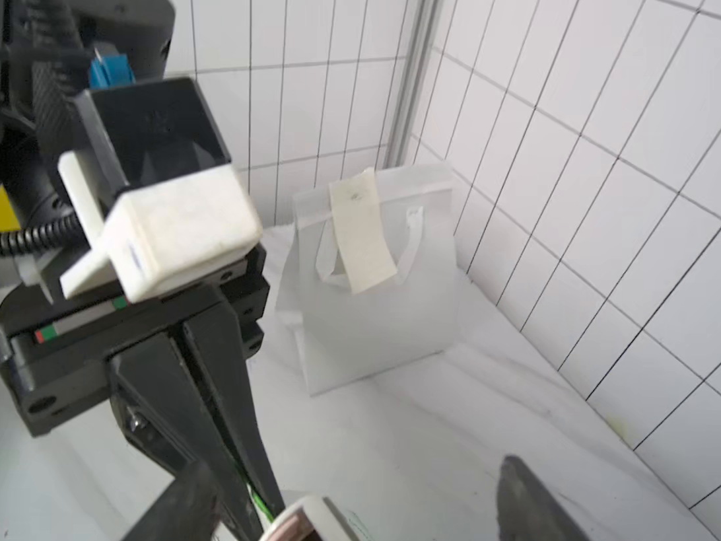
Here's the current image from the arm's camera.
Q1. How far away does the spot at pixel x=397, y=271 sit from the point where this was shot in centimeters? Tell me briefly.
A1. The camera is 57.5 centimetres from the spot at pixel x=397, y=271.

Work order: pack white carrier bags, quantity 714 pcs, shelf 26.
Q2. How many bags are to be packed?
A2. The work order calls for 714 pcs.

Q3. Is the spot at pixel x=687, y=20 at less than 110 centimetres from the camera?
A3. yes

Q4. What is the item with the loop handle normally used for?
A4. It is normally used for carrying things.

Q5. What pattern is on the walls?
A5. The walls have a grid of dark lines between white tiles.

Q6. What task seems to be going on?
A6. A robot arm seems to be handling a small object on a countertop.

Q7. Need depth of the receipt at x=361, y=230 from the camera. (Unit: centimeters) Tell me briefly.
A7. Somewhere near 54.3 centimetres.

Q8. Compare the white bag at x=372, y=316 with the spot at pixel x=145, y=258: which one is closer to the camera? Tell me briefly.
A8. The spot at pixel x=145, y=258 is nearer.

